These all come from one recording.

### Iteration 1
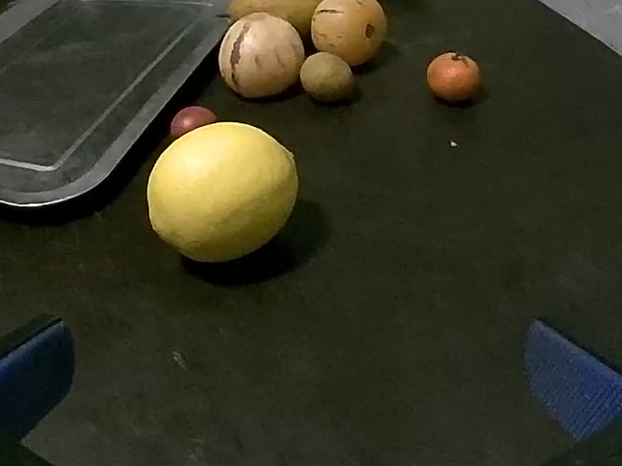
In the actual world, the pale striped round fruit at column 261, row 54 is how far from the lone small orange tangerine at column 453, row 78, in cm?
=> 10.7 centimeters

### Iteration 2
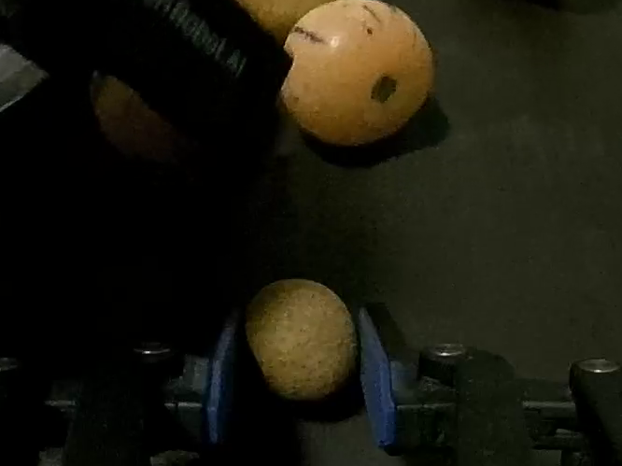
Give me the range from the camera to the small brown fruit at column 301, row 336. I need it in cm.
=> 13.8 centimeters
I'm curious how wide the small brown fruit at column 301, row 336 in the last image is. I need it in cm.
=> 2.2 centimeters
